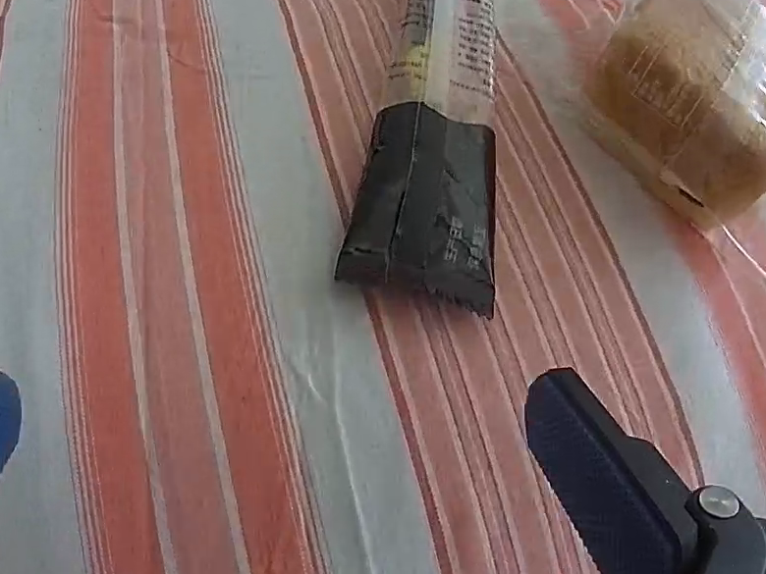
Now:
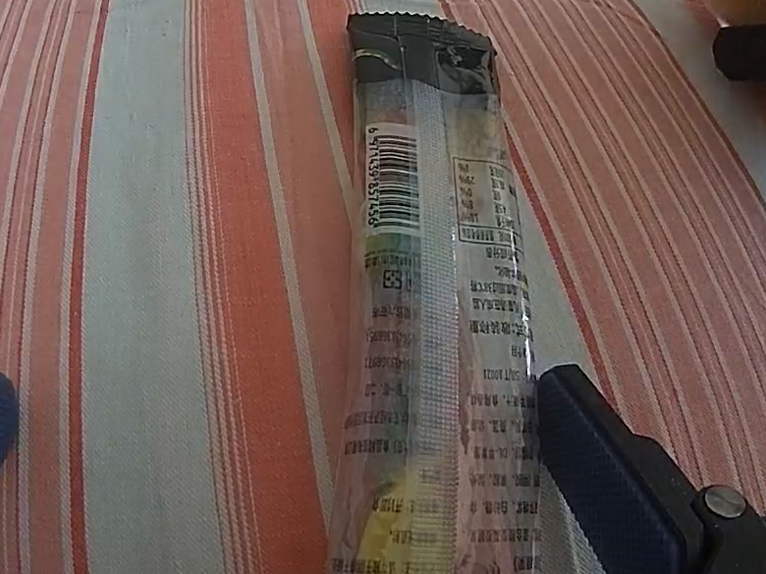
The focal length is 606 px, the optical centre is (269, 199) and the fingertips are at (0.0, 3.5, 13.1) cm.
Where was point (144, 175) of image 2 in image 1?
[20, 272]
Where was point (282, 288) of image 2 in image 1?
[129, 361]
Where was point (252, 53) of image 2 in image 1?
[117, 150]
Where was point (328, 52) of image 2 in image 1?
[185, 145]
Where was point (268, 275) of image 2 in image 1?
[118, 356]
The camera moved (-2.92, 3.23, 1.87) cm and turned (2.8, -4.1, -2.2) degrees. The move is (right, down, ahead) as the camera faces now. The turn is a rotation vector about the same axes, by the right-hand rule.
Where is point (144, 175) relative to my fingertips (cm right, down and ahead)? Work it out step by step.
Match in image 1: (20, 272)
Lens distortion: large, but it mostly cancels out here
Without the rotation = (20, 272) rotated by (-2.8, 4.1, 2.2) degrees = (65, 291)
Shift in y = 291 - 175 = 116 px
Pixels from centre = 291 - 199 = 92 px
Depth = (focal length * move down - pixels from centre * move ahead) / shift = (606 * 3.23 - 92 * 1.87) / 116 = (1957.38 - 172.04) / 116 = 1785.34 / 116 = 15.4 cm
Right of the camera = (x - centre x) * depth / focal length = (144 - 269) * 15.4 / 606 = -3.2 cm
Down from the camera = (y - centre y) * depth / focal length = (175 - 199) * 15.4 / 606 = -0.6 cm
From the fingertips = (right, down, depth) - fingertips = (-3.2, -0.6, 15.4) - (0.0, 3.5, 13.1) = (-3.2, -4.1, 2.3) cm
Between the fingers? no
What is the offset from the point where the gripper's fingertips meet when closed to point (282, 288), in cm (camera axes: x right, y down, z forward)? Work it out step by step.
Match in image 1: (129, 361)
Lens distortion: small
Without the rotation = (129, 361) rotated by (-2.8, 4.1, 2.2) degrees = (166, 386)
Shift in x = 166 - 282 = -116 px
Pixels from centre = 166 - 269 = -103 px
Depth = (focal length * move right - pixels from centre * move ahead) / shift = (606 * (-2.92) - (-103) * 1.87) / (-116) = (-1769.52 - (-192.61)) / (-116) = -1576.91 / (-116) = 13.6 cm
Right of the camera = (x - centre x) * depth / focal length = (282 - 269) * 13.6 / 606 = 0.3 cm
Down from the camera = (y - centre y) * depth / focal length = (288 - 199) * 13.6 / 606 = 2.0 cm
From the fingertips = (right, down, depth) - fingertips = (0.3, 2.0, 13.6) - (0.0, 3.5, 13.1) = (0.3, -1.5, 0.5) cm
Between the fingers? maybe
